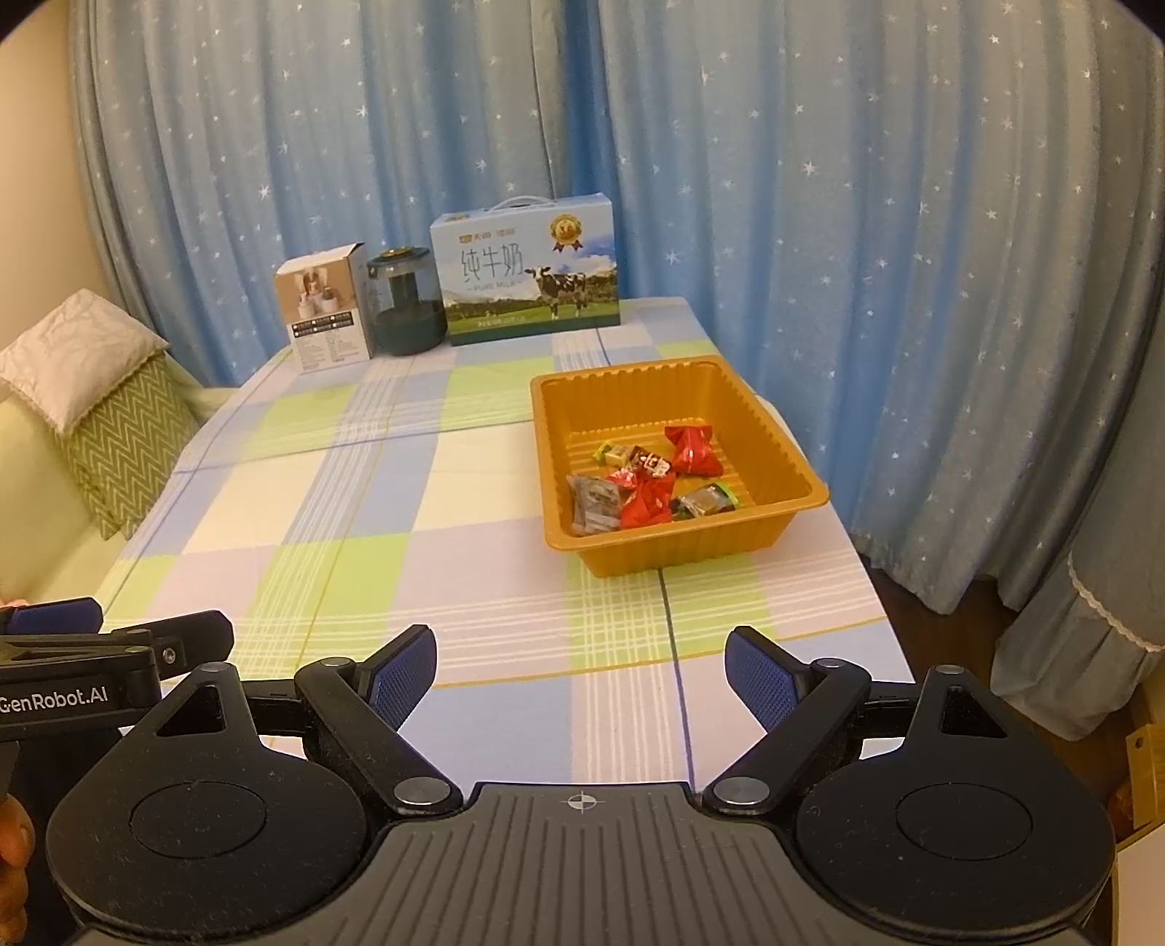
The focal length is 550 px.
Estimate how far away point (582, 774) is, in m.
0.307
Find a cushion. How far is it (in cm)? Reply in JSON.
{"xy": [123, 451], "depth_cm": 104.0}
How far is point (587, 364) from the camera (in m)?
0.735
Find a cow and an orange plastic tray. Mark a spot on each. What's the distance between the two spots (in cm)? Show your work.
Cow: at (555, 287), depth: about 79.8 cm
Orange plastic tray: at (628, 405), depth: about 59.3 cm
Offset in the image plane: about 24.3 cm
Depth offset = 79.8 - 59.3 = 20.5 cm
Straight-line distance = sqrt(offset in the image plane^2 + depth offset^2) = sqrt(24.3^2 + 20.5^2) = 31.8 cm
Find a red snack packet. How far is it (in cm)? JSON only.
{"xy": [693, 451], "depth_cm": 51.5}
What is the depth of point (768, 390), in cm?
106.4
